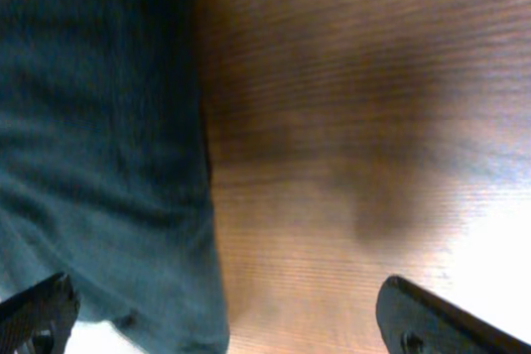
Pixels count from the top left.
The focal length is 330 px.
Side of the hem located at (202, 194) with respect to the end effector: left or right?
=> left
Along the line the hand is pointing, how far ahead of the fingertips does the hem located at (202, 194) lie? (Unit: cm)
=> about 4.4 centimeters
